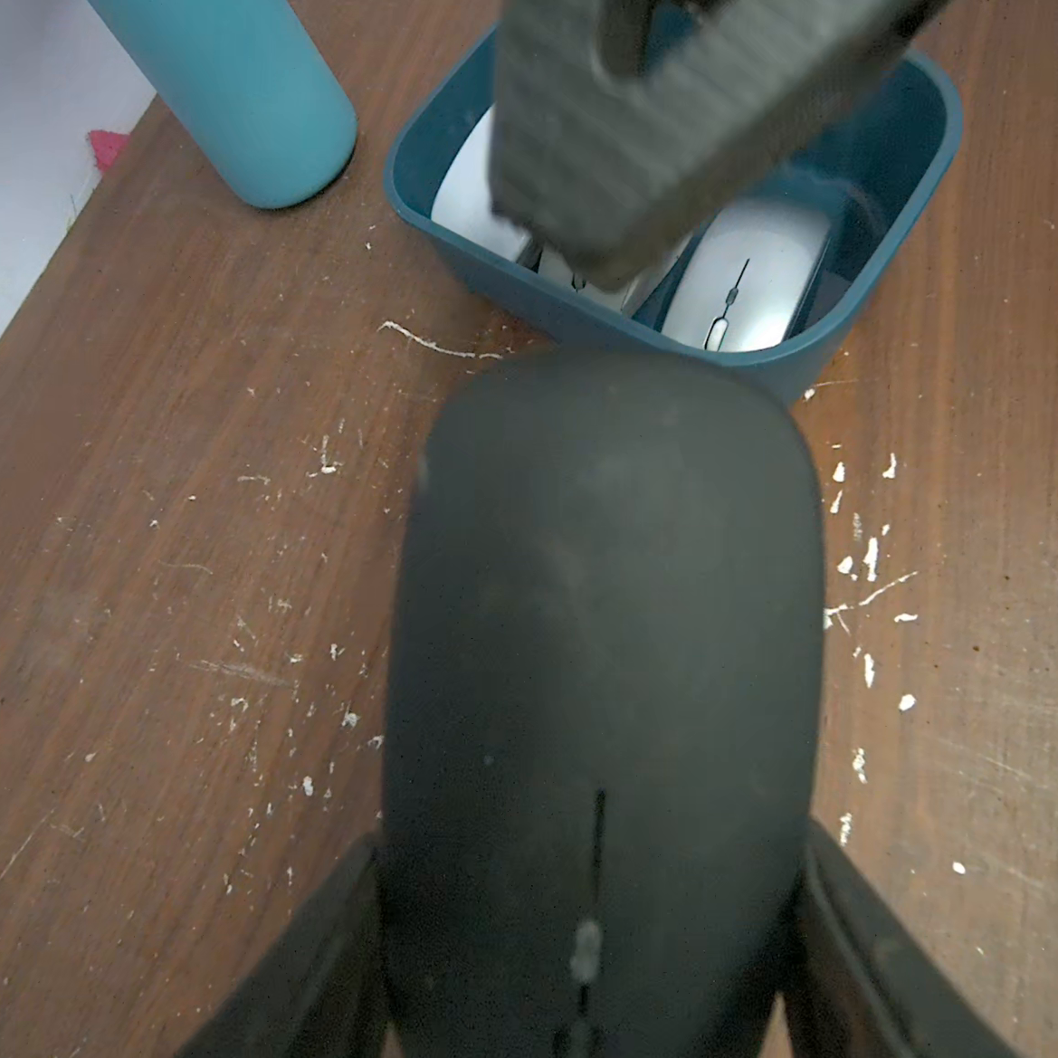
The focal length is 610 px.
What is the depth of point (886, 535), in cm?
25.1
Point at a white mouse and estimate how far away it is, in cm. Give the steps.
Pixel: (752, 268)
Edges: (694, 252), (803, 300)
Apparent size = √((803 − 694)² + (300 − 252)²) = 119 px
Actual size ≈ 5.5 cm
Depth = focal length × actual size ÷ apparent size = 610 × 5.5 ÷ 119 = 28.2 cm
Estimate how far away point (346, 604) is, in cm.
30.0
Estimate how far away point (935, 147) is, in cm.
24.5
